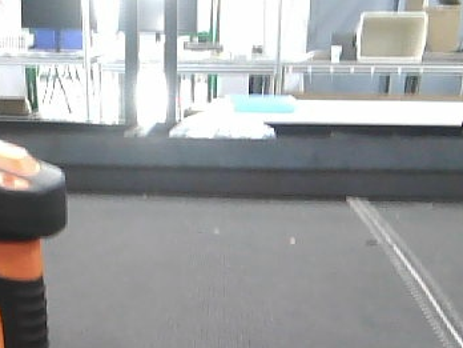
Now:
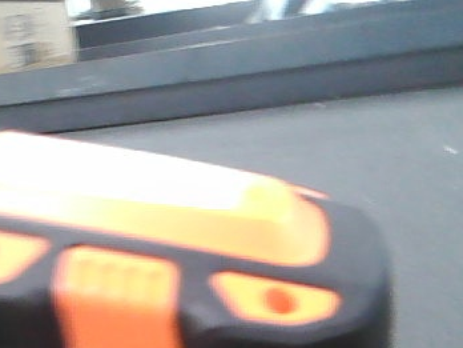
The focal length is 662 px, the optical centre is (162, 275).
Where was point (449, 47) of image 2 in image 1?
[234, 169]
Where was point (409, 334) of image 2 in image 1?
[145, 315]
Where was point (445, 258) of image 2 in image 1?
[184, 282]
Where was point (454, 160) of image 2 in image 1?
[215, 236]
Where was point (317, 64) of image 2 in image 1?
[144, 166]
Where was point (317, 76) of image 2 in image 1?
[143, 175]
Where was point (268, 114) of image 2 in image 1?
[104, 195]
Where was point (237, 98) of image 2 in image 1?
[84, 181]
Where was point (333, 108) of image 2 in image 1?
[151, 198]
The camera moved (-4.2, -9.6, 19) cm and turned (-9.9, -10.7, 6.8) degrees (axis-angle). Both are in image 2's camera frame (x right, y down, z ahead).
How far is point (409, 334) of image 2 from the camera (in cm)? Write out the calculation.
Match in image 1: (145, 315)
Lens distortion: small
Without the rotation = (145, 315) rotated by (9.9, 10.7, -6.8) degrees = (268, 194)
Shift in x = 268 - 409 = -141 px
Pixels from centre = 268 - 162 = 106 px
Depth = (focal length * move right - pixels from centre * move ahead) / shift = (662 * (-4.2) - 106 * 19) / (-141) = (-2780.4 - 2014) / (-141) = -4794.4 / (-141) = 34.0 cm
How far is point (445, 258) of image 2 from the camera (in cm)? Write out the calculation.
Match in image 1: (184, 282)
Lens distortion: small
Without the rotation = (184, 282) rotated by (9.9, 10.7, -6.8) degrees = (305, 155)
Shift in x = 305 - 445 = -140 px
Pixels from centre = 305 - 162 = 143 px
Depth = (focal length * move right - pixels from centre * move ahead) / shift = (662 * (-4.2) - 143 * 19) / (-140) = (-2780.4 - 2717) / (-140) = -5497.4 / (-140) = 39.3 cm
